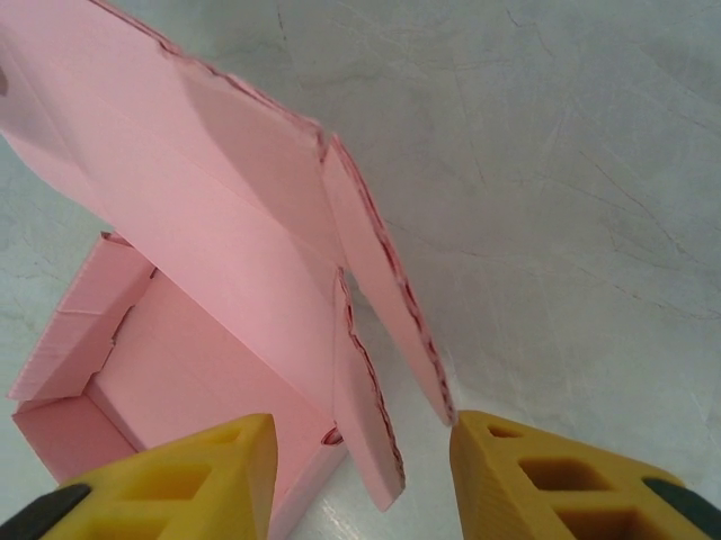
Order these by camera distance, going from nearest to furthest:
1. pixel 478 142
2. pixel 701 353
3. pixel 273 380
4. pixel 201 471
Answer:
1. pixel 201 471
2. pixel 701 353
3. pixel 478 142
4. pixel 273 380

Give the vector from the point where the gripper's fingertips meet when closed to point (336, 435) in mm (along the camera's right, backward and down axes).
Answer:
(-9, -75, 28)

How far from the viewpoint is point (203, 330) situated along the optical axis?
0.785ft

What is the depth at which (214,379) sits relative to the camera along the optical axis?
0.234 meters

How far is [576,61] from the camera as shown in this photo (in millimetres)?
187

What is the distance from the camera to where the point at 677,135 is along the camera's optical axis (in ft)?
0.564

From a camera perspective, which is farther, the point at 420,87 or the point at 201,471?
the point at 420,87

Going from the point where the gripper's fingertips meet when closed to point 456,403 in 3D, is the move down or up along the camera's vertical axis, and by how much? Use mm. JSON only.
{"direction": "down", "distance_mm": 22}

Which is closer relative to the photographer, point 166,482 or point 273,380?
point 166,482

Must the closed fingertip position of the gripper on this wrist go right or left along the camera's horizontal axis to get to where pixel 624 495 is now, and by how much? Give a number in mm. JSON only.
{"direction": "right", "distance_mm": 35}

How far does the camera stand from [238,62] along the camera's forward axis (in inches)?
9.77

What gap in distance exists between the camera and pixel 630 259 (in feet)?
0.569

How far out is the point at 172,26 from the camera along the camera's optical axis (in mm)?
268

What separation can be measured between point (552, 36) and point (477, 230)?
90 mm

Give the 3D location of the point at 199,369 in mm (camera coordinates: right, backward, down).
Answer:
(-84, -238, 53)

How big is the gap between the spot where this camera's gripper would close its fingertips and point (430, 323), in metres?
0.111

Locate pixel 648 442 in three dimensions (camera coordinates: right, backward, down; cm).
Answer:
(11.1, -16.6, 6.5)

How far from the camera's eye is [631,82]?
0.179 m

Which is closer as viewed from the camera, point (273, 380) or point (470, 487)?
point (470, 487)

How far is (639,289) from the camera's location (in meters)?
0.172

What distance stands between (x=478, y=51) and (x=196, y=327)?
0.651 ft

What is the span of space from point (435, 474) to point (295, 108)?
0.626 feet

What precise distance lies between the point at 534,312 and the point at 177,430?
7.60 inches

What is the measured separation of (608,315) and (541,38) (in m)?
0.123

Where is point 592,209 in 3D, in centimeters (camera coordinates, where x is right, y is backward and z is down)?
(9.7, -18.0, -2.5)

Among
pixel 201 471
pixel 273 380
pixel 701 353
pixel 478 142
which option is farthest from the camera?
pixel 273 380

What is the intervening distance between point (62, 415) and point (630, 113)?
1.039 ft
